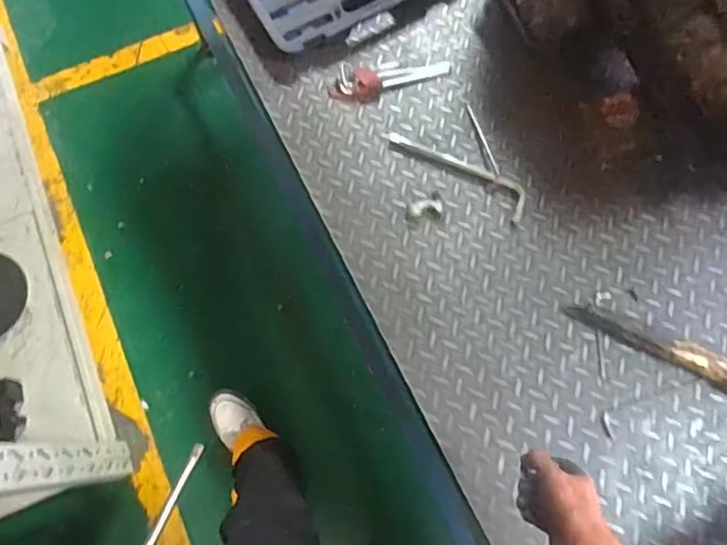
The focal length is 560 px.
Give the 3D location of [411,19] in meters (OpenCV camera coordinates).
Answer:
(0.087, -0.459, 1.012)

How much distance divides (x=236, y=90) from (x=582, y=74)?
102.2cm

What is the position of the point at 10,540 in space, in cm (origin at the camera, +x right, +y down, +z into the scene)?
(-88.9, 67.4, 137.0)

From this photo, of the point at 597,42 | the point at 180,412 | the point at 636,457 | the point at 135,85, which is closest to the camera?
the point at 636,457

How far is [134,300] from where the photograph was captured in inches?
61.32

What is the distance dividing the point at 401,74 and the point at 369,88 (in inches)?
2.88

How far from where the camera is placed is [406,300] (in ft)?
2.812

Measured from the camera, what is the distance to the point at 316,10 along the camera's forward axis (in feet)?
3.217

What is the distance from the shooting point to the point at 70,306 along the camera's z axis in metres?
1.450

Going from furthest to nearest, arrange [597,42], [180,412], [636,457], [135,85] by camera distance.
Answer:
1. [135,85]
2. [180,412]
3. [597,42]
4. [636,457]

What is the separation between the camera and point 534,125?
0.962m

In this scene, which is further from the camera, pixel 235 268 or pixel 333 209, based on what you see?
pixel 235 268

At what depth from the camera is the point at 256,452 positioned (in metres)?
1.255

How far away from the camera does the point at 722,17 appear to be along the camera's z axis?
2.286ft

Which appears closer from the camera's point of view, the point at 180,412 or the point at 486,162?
the point at 486,162

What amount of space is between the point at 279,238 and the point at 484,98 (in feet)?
2.478

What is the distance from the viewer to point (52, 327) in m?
1.403

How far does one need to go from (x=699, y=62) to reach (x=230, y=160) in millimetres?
1199

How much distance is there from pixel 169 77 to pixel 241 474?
120.9 cm

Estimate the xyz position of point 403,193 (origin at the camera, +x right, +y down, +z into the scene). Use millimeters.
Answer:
(64, -129, 911)

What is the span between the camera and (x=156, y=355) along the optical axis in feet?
4.892

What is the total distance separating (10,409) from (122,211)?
24.50 inches
